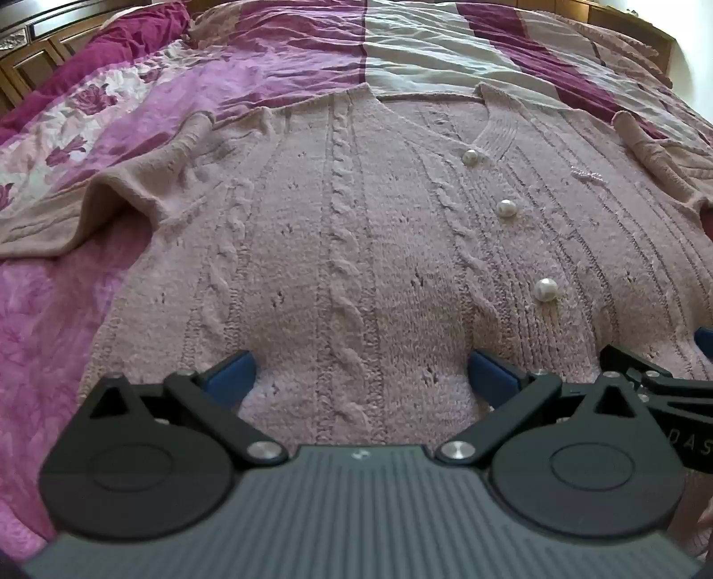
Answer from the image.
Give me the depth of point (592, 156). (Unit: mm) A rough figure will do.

258 millimeters

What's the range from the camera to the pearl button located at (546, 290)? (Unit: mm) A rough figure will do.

152 millimeters

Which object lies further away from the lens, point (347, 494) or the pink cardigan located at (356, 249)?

the pink cardigan located at (356, 249)

